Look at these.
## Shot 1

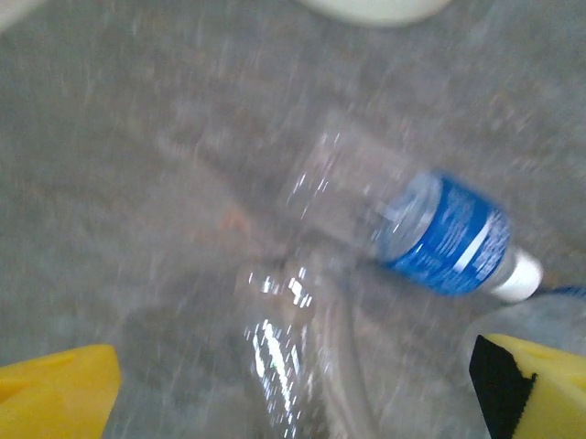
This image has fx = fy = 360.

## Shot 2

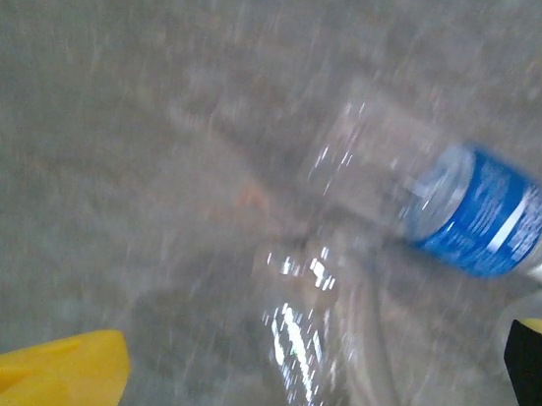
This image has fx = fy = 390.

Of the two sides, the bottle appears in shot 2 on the right.
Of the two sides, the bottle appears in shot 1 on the right.
